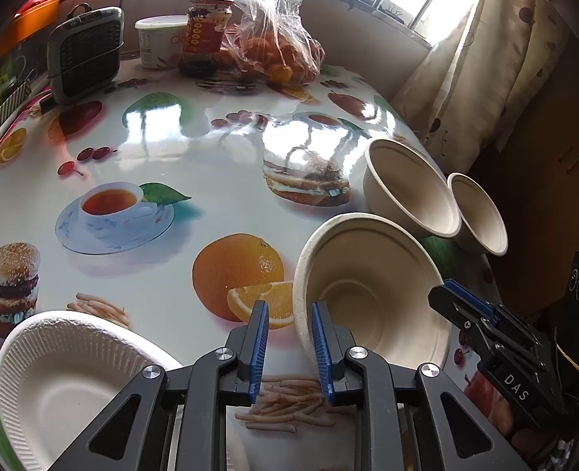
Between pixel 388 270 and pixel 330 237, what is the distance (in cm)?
6.6

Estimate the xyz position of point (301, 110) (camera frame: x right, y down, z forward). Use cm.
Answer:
(1.8, -17.9, 30.8)

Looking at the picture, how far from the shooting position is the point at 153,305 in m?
0.130

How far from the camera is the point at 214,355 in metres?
0.074

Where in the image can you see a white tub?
[160, 40]

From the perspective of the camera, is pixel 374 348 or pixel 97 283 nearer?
pixel 97 283

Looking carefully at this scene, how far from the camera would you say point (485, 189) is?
2.342 feet

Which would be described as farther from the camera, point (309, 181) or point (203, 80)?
point (203, 80)

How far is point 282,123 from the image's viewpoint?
0.273 m

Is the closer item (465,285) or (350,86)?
(465,285)

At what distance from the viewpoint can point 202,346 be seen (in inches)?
5.05

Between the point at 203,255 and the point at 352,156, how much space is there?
21.9 cm

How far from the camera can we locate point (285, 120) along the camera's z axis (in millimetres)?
280

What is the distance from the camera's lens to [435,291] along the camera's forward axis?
0.144 m

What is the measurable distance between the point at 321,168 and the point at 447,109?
444 mm

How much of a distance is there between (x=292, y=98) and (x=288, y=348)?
33.6cm

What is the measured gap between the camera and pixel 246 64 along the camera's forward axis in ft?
0.989

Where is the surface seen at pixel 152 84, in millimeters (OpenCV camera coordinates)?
(-195, -220, 250)
